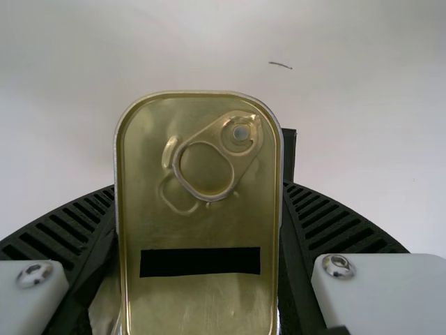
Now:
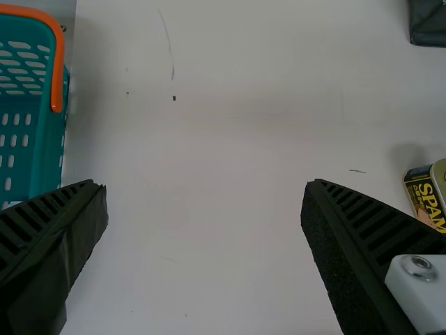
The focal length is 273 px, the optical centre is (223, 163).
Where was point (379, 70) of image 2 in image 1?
out of view
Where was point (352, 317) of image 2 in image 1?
on the gripper
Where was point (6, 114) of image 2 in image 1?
out of view
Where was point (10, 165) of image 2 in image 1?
out of view
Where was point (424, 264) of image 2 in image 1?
on the gripper
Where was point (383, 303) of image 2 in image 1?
on the gripper
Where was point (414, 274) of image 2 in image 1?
on the gripper
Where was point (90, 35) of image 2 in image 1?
out of view
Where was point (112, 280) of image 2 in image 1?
out of view
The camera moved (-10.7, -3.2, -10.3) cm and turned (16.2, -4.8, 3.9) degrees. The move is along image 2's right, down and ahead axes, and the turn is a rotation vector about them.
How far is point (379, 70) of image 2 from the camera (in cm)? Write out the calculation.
In image 1: out of view, so can't triangulate
Depth ≈ 39.3 cm
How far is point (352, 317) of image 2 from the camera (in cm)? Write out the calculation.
In image 1: it moves with the camera, so can't triangulate
Depth ≈ 7.2 cm
